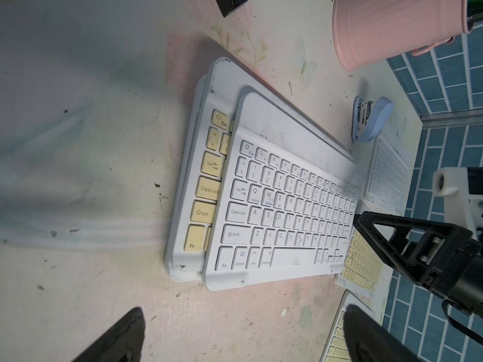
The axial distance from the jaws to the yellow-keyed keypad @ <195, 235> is 0.055 m.
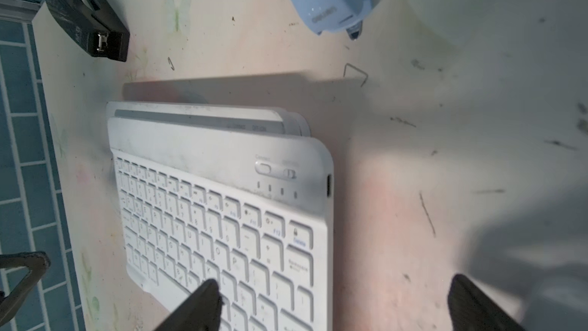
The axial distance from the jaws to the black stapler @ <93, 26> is 0.191 m.
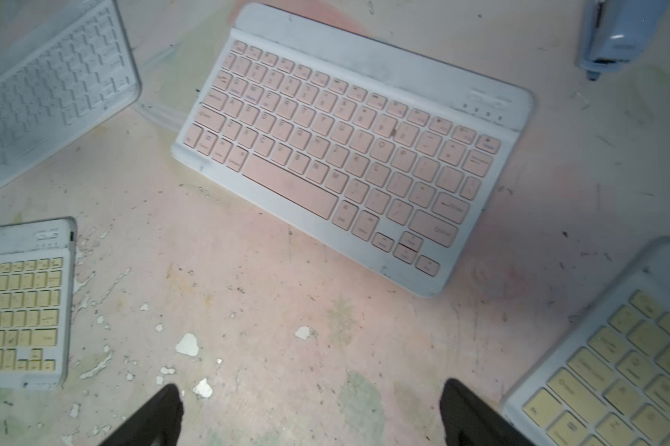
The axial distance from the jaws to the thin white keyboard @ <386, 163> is 0.146 m.
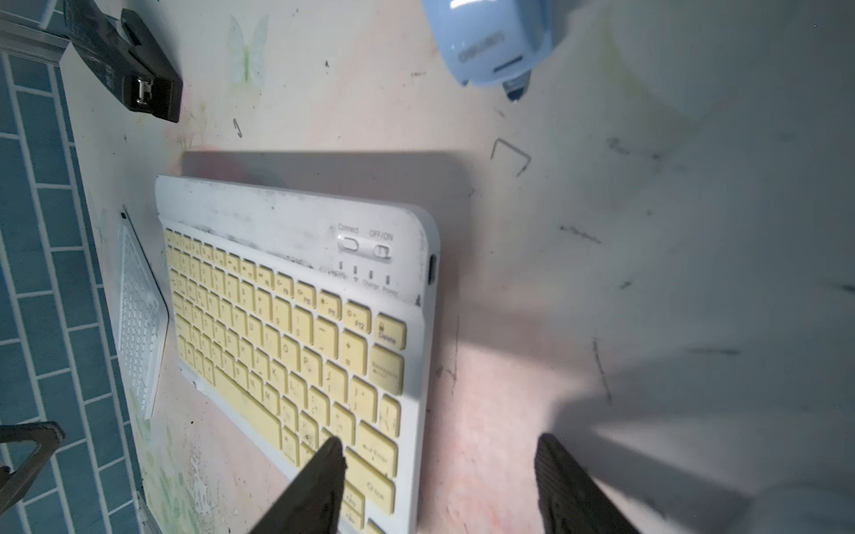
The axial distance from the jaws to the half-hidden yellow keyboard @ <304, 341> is 0.050 m.
